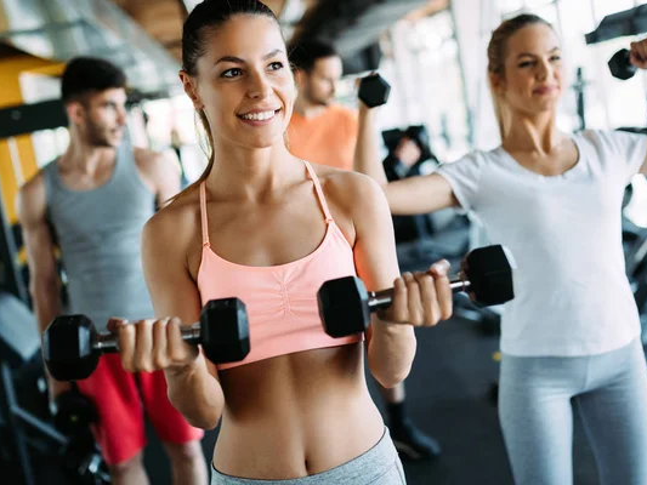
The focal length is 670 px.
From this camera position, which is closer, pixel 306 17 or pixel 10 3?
pixel 10 3

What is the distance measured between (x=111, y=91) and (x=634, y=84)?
3.32 metres

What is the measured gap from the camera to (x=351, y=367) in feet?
3.68

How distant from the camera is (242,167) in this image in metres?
1.14

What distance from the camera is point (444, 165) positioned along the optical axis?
1569mm

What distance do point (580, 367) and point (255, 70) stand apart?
91 cm

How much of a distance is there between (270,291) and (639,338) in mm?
890

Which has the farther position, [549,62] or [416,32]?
[416,32]

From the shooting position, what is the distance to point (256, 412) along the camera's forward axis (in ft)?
3.56

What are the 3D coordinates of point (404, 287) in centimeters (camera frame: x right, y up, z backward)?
(11, -6, -90)

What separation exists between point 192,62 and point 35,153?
415 inches

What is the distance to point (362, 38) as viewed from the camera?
30.3ft

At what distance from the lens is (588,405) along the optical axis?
1455 mm

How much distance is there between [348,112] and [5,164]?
8.23 meters

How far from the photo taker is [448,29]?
8678 millimetres

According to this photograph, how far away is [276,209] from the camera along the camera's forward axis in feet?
3.71

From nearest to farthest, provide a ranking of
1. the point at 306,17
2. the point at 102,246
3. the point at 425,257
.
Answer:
the point at 102,246
the point at 425,257
the point at 306,17

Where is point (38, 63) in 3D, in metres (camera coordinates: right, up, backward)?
(-4.40, 2.76, -10.32)

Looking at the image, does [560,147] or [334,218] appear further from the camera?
[560,147]

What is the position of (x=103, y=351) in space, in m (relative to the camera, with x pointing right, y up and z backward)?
(-0.30, -0.15, -0.92)

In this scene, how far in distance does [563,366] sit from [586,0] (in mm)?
3392

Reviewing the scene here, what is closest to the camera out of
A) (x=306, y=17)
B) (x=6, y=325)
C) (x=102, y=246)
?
(x=102, y=246)

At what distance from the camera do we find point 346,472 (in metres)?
1.06
